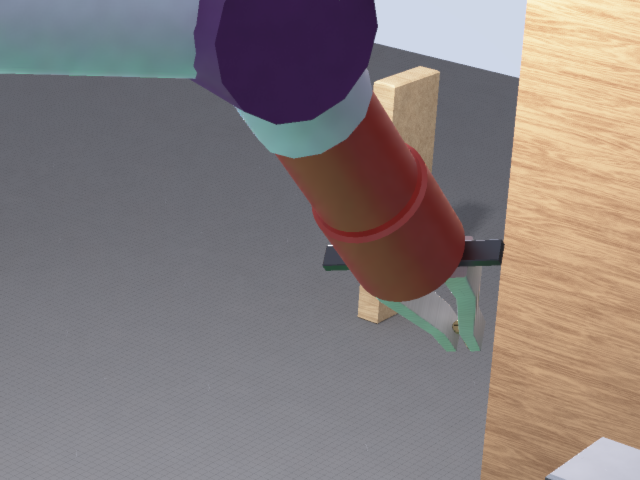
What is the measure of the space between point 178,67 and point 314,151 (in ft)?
0.290

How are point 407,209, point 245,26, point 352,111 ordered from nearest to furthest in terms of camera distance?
point 245,26
point 352,111
point 407,209

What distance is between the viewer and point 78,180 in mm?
4713

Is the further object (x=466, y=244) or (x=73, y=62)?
(x=466, y=244)

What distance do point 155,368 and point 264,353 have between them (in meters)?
0.230

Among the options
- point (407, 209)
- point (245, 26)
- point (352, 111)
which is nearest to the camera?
point (245, 26)

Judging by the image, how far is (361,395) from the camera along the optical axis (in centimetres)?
366.4

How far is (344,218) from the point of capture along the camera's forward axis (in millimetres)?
906

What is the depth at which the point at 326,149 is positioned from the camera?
857 mm

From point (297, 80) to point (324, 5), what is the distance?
3.3 centimetres

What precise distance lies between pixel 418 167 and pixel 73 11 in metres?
0.224

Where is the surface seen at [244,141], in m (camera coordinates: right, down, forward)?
(-0.199, -0.260, 5.074)

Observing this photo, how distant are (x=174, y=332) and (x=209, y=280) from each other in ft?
0.959

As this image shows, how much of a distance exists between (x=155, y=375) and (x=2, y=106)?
1.755 m

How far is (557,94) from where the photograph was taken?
2607mm

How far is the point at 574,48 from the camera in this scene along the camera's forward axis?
101.28 inches

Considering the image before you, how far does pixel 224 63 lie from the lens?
775 millimetres

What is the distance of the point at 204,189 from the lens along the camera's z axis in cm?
470.4

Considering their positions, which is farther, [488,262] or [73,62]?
[488,262]

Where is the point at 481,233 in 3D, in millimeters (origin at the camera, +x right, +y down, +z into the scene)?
(381, -15, 4527)

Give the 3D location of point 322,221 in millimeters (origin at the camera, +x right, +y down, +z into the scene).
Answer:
(1, -9, 930)

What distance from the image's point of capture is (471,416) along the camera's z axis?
3.606m

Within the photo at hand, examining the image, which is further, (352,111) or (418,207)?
(418,207)
